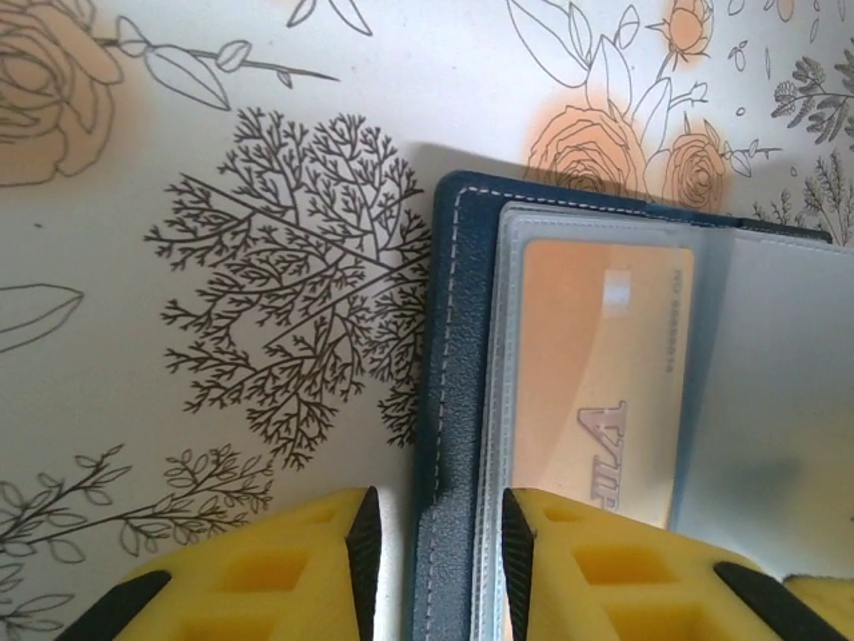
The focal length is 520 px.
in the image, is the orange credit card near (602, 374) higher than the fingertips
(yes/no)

yes

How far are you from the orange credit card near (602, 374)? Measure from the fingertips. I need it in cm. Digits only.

4.6

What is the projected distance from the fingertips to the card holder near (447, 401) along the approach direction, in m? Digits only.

0.012

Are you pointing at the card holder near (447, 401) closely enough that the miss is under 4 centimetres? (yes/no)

yes

